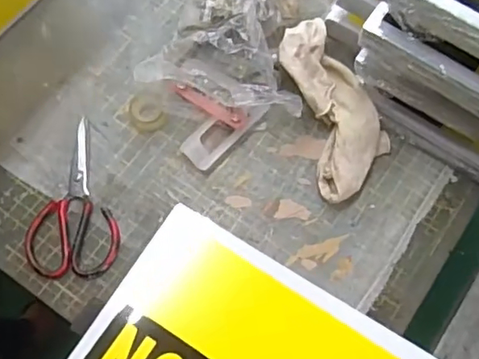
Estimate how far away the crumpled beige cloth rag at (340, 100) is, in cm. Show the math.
Edges: (305, 20), (358, 191)
Physical size ≈ 22.8 cm
Apparent size = √((358 − 305)² + (191 − 20)²) = 179 px
Focal length ≈ 550 px
Distance from the camera = focal length × physical size ÷ apparent size = 550 × 22.8 ÷ 179 = 70.1 cm
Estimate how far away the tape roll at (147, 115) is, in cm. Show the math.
Edges: (128, 114), (166, 114)
Physical size ≈ 5.0 cm
Apparent size = 166 − 128 = 38 px
Distance from the camera = focal length × physical size ÷ apparent size = 550 × 5.0 ÷ 38 = 72.4 cm
